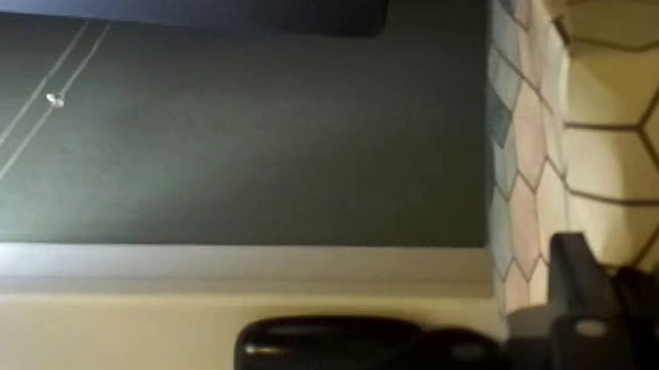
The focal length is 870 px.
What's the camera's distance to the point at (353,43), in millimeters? 789
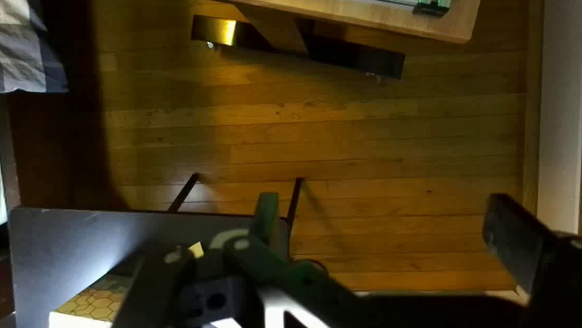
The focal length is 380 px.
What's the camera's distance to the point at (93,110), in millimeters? 1334
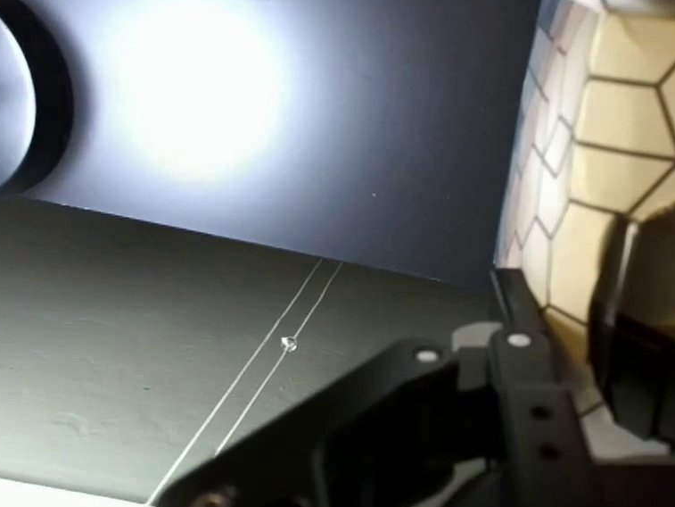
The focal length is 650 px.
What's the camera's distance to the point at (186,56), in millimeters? 355
